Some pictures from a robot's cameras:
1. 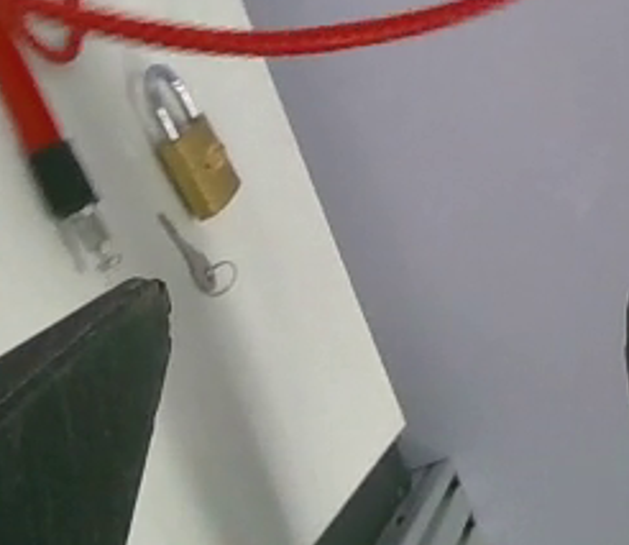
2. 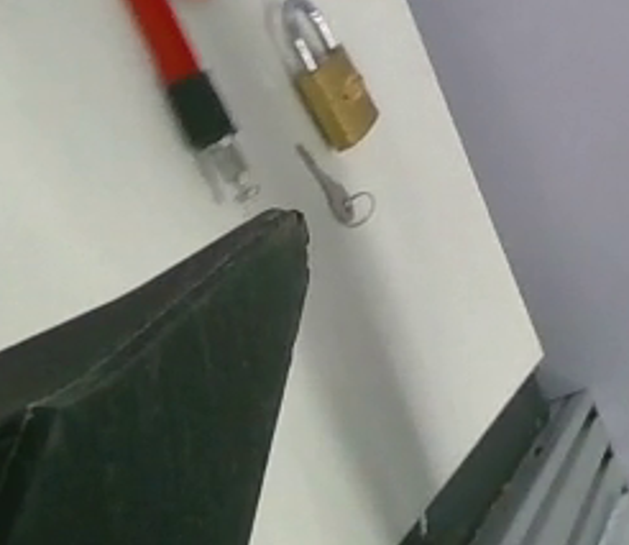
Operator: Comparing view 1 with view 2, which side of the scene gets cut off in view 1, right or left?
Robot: left
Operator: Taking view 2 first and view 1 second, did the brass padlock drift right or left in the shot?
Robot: left
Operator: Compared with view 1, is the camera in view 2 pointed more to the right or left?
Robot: left
